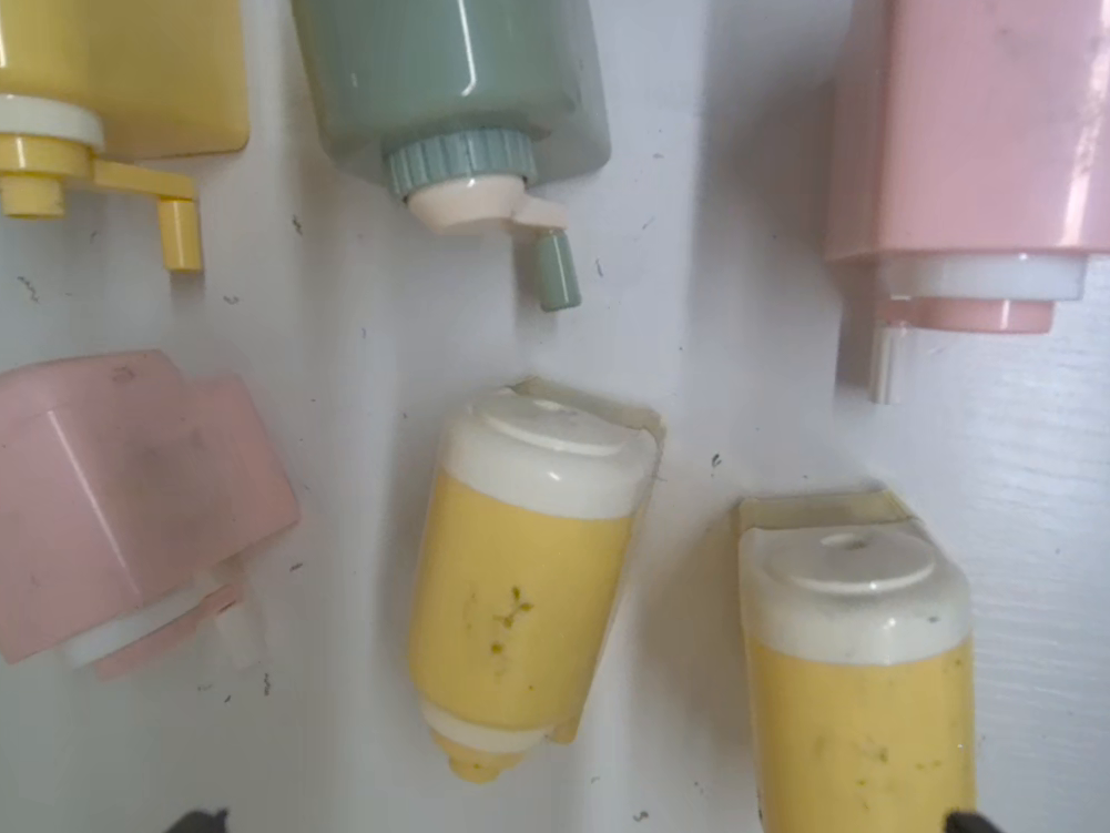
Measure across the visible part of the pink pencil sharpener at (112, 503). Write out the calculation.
Actual size ≈ 7.5 cm
Opposite edges: (38, 364), (184, 639)
Apparent size = √((184 − 38)² + (639 − 364)²) = 311 px
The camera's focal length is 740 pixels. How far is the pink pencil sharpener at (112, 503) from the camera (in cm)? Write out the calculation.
Distance = focal length × actual size / apparent size = 740 × 7.5 / 311 = 17.8 cm
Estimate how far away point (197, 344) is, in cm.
25.1
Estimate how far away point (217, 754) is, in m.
0.28
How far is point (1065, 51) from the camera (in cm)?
12.5
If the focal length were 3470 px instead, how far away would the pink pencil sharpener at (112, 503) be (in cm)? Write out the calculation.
Distance = focal length × actual size / apparent size = 3470 × 7.5 / 311 = 83.7 cm
